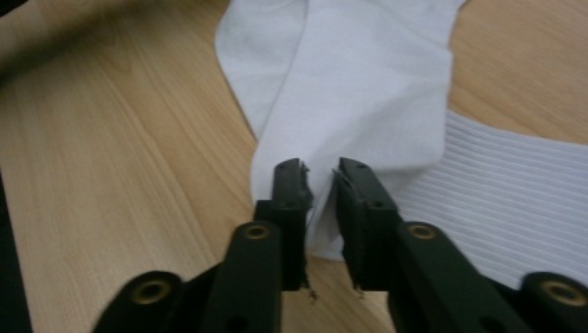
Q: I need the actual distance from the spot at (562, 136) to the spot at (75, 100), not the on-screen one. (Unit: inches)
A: I get 11.2 in.
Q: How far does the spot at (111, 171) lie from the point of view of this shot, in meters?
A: I'd estimate 0.175 m.
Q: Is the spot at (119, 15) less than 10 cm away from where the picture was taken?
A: No
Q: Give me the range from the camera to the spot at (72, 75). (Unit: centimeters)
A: That's 22.3 cm.
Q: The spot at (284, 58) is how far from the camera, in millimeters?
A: Estimated at 182 mm.
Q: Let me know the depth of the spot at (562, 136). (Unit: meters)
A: I'd estimate 0.132 m.
